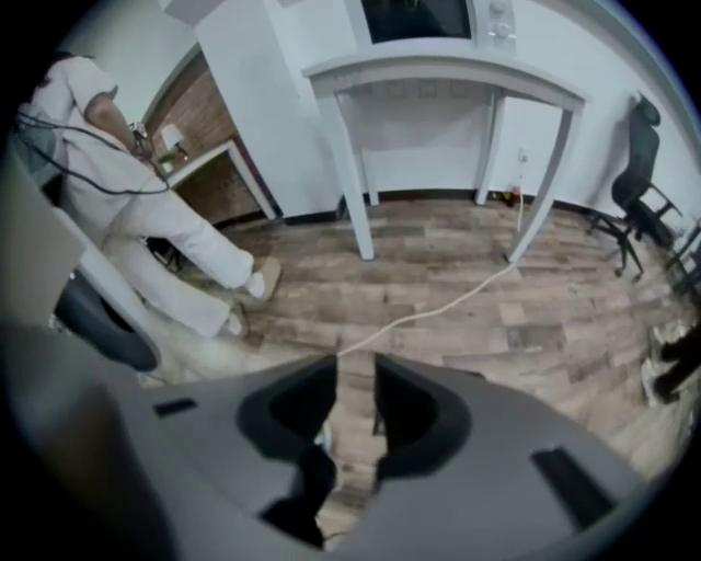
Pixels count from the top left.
the surface at (406,206) distance to camera	104.2 cm.
the surface at (480,325) vs the surface at (385,212) nearer	The surface at (480,325).
the surface at (325,224) / the surface at (385,212) distance	41.5 cm.
camera-to-surface at (325,224) distance	111.0 cm.
the surface at (285,233) depth	115.9 cm.
the surface at (458,228) distance from lens	83.6 cm.
Euclidean distance the surface at (477,238) to the surface at (406,206)	49.6 cm.
